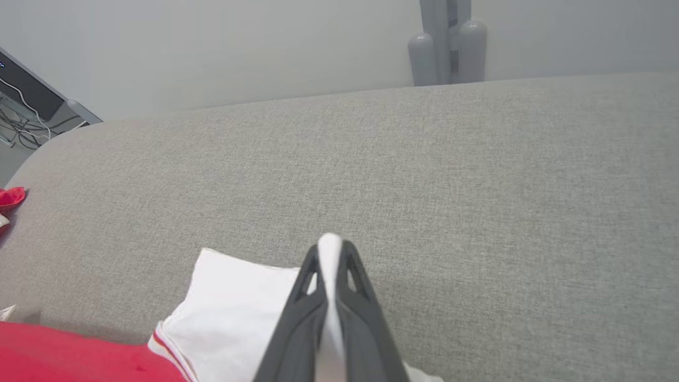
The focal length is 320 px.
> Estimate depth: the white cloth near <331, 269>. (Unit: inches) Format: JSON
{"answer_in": 3.4}
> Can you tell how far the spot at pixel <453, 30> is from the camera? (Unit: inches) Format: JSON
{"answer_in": 19.9}
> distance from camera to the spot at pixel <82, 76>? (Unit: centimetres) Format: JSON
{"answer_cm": 78.4}
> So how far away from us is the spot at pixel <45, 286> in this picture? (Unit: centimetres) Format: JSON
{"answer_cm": 29.0}
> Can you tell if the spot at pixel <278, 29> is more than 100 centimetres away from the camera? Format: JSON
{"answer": false}
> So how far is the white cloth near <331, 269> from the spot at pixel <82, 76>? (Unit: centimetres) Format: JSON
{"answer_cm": 100.9}
